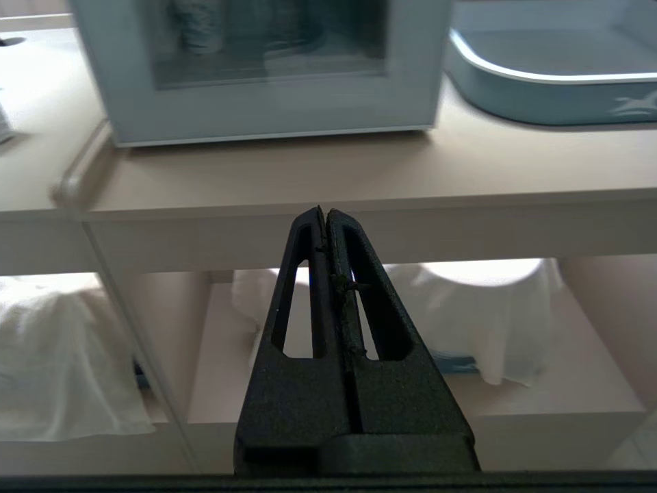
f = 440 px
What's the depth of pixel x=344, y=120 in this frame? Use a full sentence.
From where the picture was taken, pixel x=344, y=120 is about 52.0 cm away.
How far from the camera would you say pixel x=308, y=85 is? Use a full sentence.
Relative to the camera, pixel x=308, y=85 sits at a depth of 49.0 cm.
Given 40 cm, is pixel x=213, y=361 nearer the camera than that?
No
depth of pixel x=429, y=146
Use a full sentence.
By my estimate, pixel x=429, y=146 is 53.4 cm from the camera.
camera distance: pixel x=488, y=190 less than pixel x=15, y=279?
Yes
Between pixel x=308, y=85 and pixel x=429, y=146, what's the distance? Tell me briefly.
Straight-line distance, pixel x=308, y=85 to pixel x=429, y=146: 15.7 cm.
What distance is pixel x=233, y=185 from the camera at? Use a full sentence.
Pixel x=233, y=185 sits 47.8 cm from the camera.
